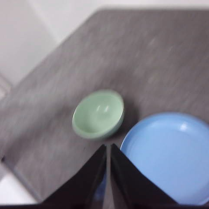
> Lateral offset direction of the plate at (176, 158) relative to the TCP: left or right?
right
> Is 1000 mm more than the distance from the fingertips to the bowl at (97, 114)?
yes
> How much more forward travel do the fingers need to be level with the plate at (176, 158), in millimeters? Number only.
225
